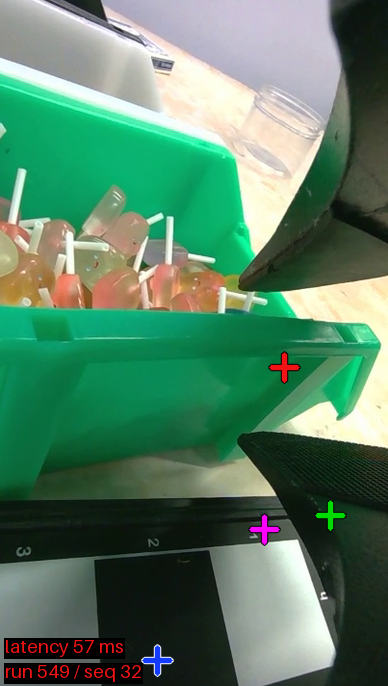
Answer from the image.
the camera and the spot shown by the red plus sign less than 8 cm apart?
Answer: No
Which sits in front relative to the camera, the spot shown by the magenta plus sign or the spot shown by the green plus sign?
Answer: The spot shown by the green plus sign
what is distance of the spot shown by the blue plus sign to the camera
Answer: ~9.7 cm
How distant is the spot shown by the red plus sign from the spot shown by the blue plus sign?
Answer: ~8.4 cm
